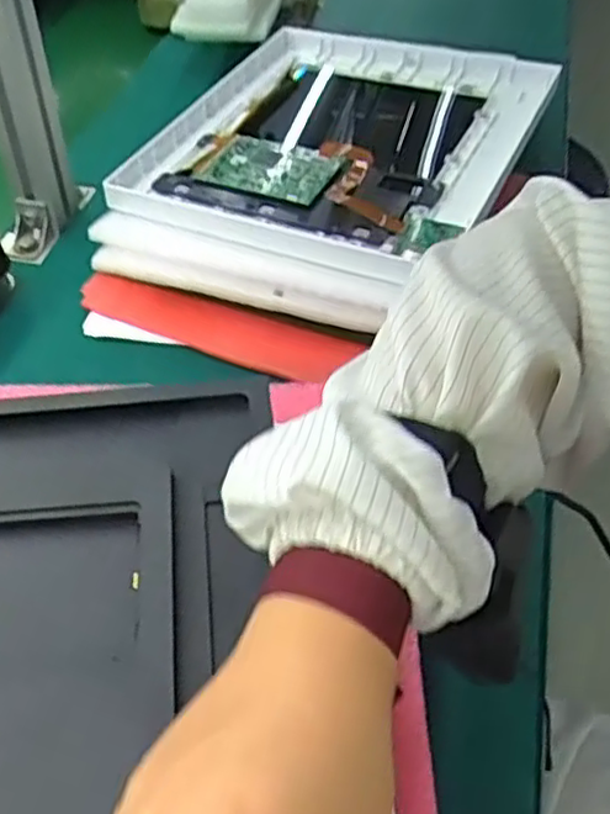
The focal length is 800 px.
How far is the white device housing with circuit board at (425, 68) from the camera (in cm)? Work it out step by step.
Endpoints: (105, 196), (559, 65)
True span ≈ 37.9 cm
Span in pixels = √((559 - 105)² + (196 - 65)²) = 473 px
Depth = focal length · true span / span in pixels = 800 · 37.9 / 473 = 64.1 cm
